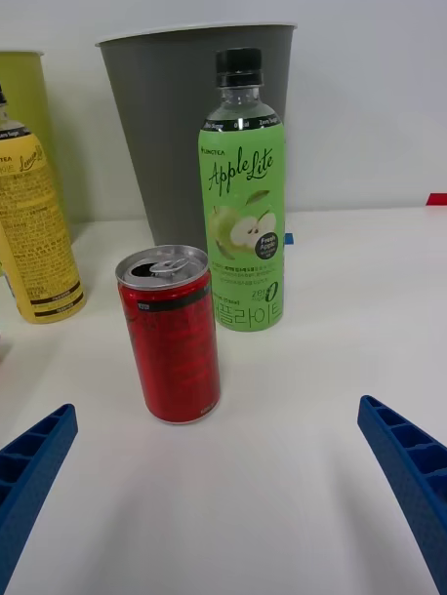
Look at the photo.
What's the camera depth reading for the point at 47,333? Answer in metres. Tell me briefly.
About 0.348 m from the camera.

What's the camera depth reading for the point at 285,5? Answer in metres. Tell me briefly.
About 0.460 m from the camera.

What's the camera depth reading for the point at 182,585? Answer in metres. Tell me briefly.
About 0.169 m from the camera.

What's the camera depth reading for the point at 181,309? Answer in metres. Tell me briefly.
About 0.200 m from the camera.

What's the camera depth reading for the red can located at 170,336? Answer in metres. Tell me briefly.
About 0.206 m from the camera.

What's the camera depth reading for the point at 237,398? Answer in metres. Tell me briefly.
About 0.266 m from the camera.

Guess how far the point at 28,97 is from the lens. Answer in metres. Answer in a sentence.
Its depth is about 0.410 m.

camera to the point at 330,396 distance pls
Answer in metres. Answer in a sentence.
The camera is 0.262 m from the point at 330,396.

